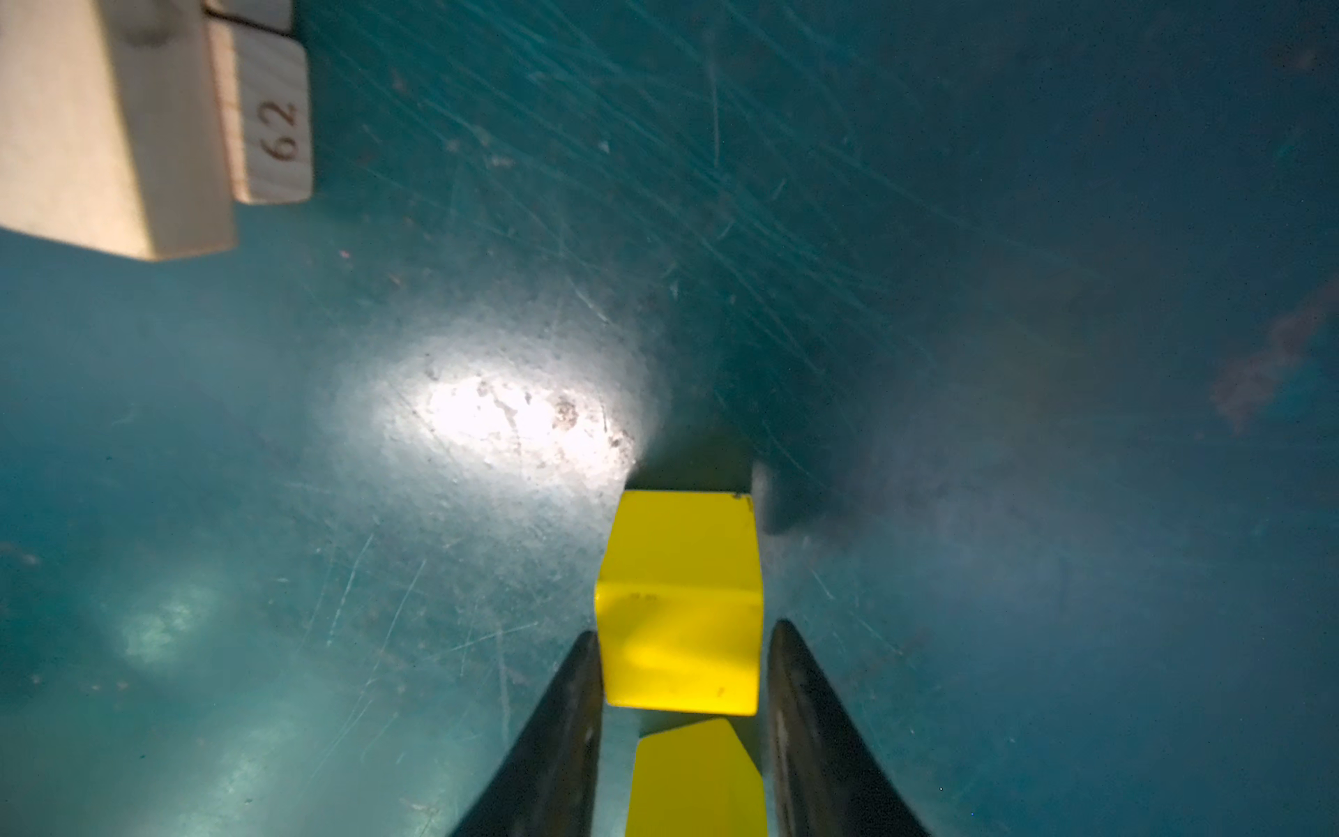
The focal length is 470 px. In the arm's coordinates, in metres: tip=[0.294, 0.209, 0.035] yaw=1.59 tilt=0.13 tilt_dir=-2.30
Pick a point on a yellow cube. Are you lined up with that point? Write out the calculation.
Yellow cube: at (681, 602)
Where the gripper would land: (668, 651)
Error right in the image ≈ 0.002 m
Error up in the image ≈ 0.017 m
Image right, in the arm's axes = (cos(yaw), sin(yaw)) = (cos(1.59), sin(1.59)) = (-0.019, 1.000)
Image up, in the arm's axes = (-sin(yaw), cos(yaw)) = (-1.000, -0.019)
Move = error right × image right + error up × image up = 0.002 × (-0.019, 1.000) + 0.017 × (-1.000, -0.019) = (-0.017, 0.002) m
Target = tip + move = (0.294, 0.209) + (-0.017, 0.002) = (0.277, 0.211) m
Length of the move = √((-0.017)² + 0.002²) = 0.017 m
Lined up (within 0.02 m)? 0.017 < 0.02, so yes
